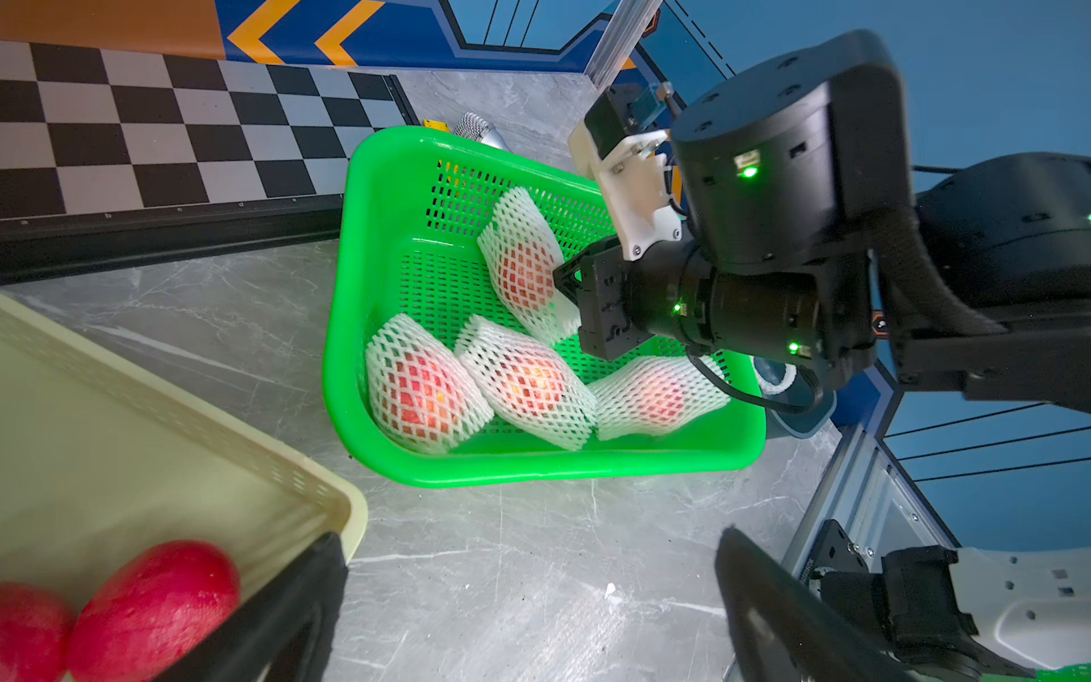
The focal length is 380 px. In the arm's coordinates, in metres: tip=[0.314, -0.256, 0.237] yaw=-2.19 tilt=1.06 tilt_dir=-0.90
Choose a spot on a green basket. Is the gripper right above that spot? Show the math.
Green basket: at (426, 178)
Where the gripper would land: (395, 564)
Gap right in the image ≈ -0.032 m, after correcting for the viewing angle (in raw pixels, the point is right of the landing spot)
Gap up in the image ≈ 0.276 m
Image right, in the arm's axes = (cos(yaw), sin(yaw)) = (cos(-2.19), sin(-2.19)) = (-0.580, -0.814)
Image up, in the arm's axes = (-sin(yaw), cos(yaw)) = (0.814, -0.580)
Move = gap right × image right + gap up × image up = -0.032 × (-0.580, -0.814) + 0.276 × (0.814, -0.580) = (0.243, -0.134) m
New position = tip + move = (0.314, -0.256) + (0.243, -0.134) = (0.557, -0.390) m
Distance to move = √(0.243² + (-0.134)²) = 0.277 m
Lined up (within 0.02 m)? 0.277 ≥ 0.02, so no
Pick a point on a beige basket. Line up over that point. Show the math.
Beige basket: at (130, 467)
Where the gripper would land: (395, 564)
Gap right in the image ≈ -0.161 m
Gap up in the image ≈ 0.046 m
Image right, in the arm's axes = (cos(yaw), sin(yaw)) = (cos(-2.19), sin(-2.19)) = (-0.580, -0.814)
Image up, in the arm's axes = (-sin(yaw), cos(yaw)) = (0.814, -0.580)
Move = gap right × image right + gap up × image up = -0.161 × (-0.580, -0.814) + 0.046 × (0.814, -0.580) = (0.131, 0.104) m
New position = tip + move = (0.314, -0.256) + (0.131, 0.104) = (0.445, -0.152) m
Distance to move = √(0.131² + 0.104²) = 0.167 m
Lined up to begin with (within 0.02 m)? 0.167 ≥ 0.02, so no
